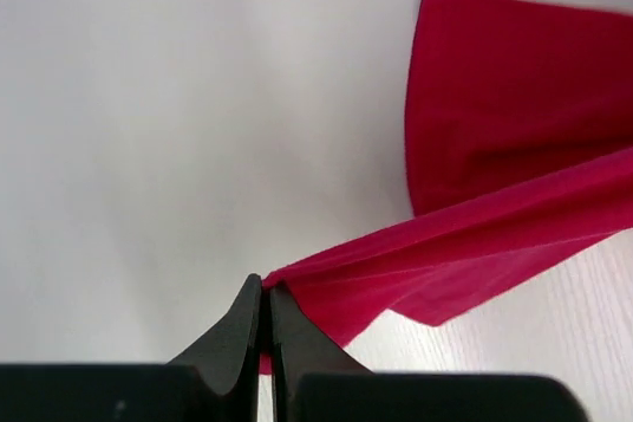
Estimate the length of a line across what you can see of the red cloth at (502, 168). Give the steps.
True size ≈ 22.8 cm
Endpoints: (417, 321), (590, 11)
Size in pixels = √((590 - 417)² + (321 - 11)²) = 355 px
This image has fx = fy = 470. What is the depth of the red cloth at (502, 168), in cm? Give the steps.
Depth = focal length · true size / size in pixels = 470 · 22.8 / 355 = 30.2 cm
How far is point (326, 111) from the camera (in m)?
0.326
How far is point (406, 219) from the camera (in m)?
0.320
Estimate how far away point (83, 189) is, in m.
0.356
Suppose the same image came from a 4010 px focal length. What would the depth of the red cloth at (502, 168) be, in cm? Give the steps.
Depth = focal length · true size / size in pixels = 4010 · 22.8 / 355 = 257.5 cm
